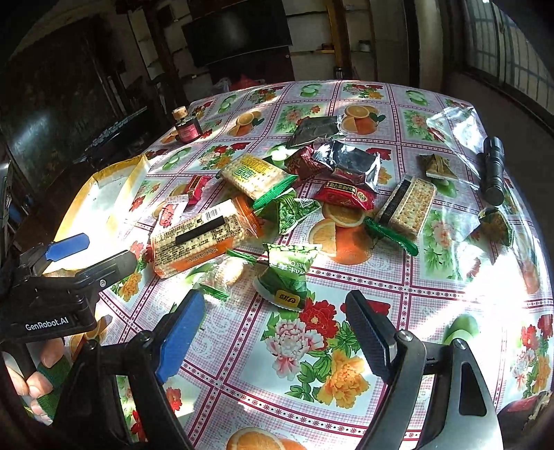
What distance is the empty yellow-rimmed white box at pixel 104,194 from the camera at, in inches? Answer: About 15.1 in from the camera.
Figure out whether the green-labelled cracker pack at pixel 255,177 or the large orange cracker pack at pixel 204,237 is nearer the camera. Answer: It looks like the large orange cracker pack is nearer.
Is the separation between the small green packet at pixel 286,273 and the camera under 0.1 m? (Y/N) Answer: N.
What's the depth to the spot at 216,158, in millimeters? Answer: It's 357 mm away.
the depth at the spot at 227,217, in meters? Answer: Around 0.222 m.
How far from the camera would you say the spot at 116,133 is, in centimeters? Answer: Estimated at 127.5 cm.
